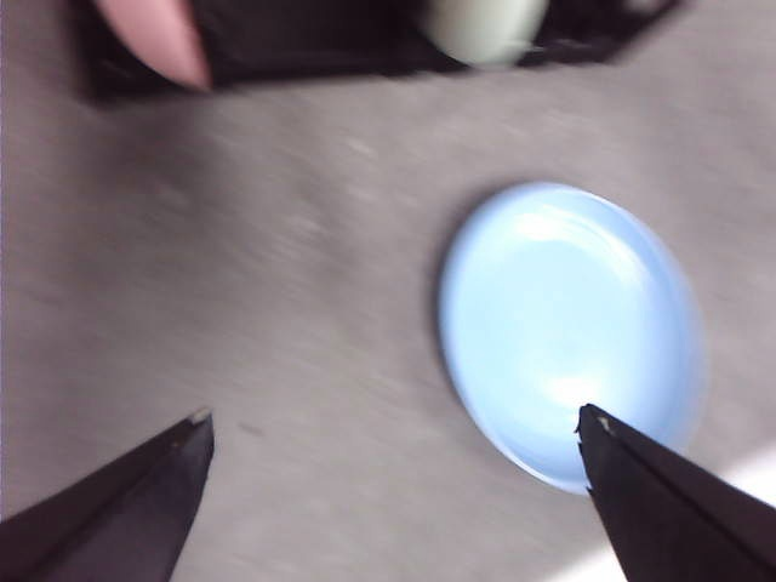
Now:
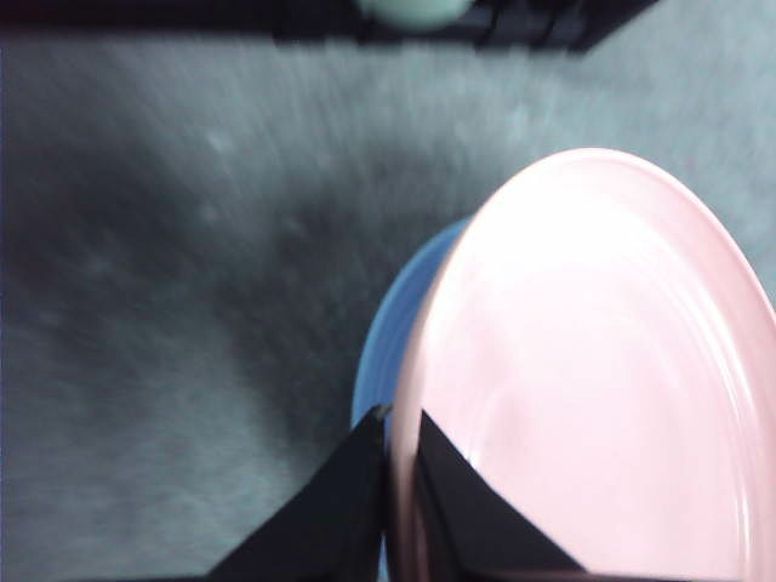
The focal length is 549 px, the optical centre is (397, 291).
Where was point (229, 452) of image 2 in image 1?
[375, 329]
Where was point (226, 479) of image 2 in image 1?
[374, 343]
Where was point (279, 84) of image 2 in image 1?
[396, 110]
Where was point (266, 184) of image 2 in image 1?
[390, 174]
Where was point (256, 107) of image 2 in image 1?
[383, 126]
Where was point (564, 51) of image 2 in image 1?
[600, 65]
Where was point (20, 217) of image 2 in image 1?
[265, 197]
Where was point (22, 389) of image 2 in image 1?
[272, 287]
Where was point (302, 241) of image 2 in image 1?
[412, 208]
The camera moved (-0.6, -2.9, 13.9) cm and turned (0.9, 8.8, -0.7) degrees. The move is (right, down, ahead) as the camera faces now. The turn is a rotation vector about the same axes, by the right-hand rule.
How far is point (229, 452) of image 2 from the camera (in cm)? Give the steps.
In image 1: (375, 329)
Lens distortion: small
Corrected for the turn = (375, 329) rotated by (-0.9, -8.8, 0.7) degrees = (289, 338)
Disparity in y = 338 − 452 = -114 px
Pixels from centre = 338 − 291 = 47 px
Depth = (focal length × move down − pixels from centre × move ahead) ÷ disparity = (549 × (-2.9) − 47 × 13.9) ÷ (-114) = (-1592.1 − 653.3) ÷ (-114) = -2245.4 ÷ (-114) = 19.7 cm
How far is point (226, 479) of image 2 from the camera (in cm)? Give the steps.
In image 1: (374, 343)
Lens distortion: small
Corrected for the turn = (374, 343) rotated by (-0.9, -8.8, 0.7) degrees = (287, 352)
Disparity in y = 352 − 479 = -127 px
Pixels from centre = 352 − 291 = 61 px
Depth = (focal length × move down − pixels from centre × move ahead) ÷ disparity = (549 × (-2.9) − 61 × 13.9) ÷ (-127) = (-1592.1 − 847.9) ÷ (-127) = -2440 ÷ (-127) = 19.2 cm
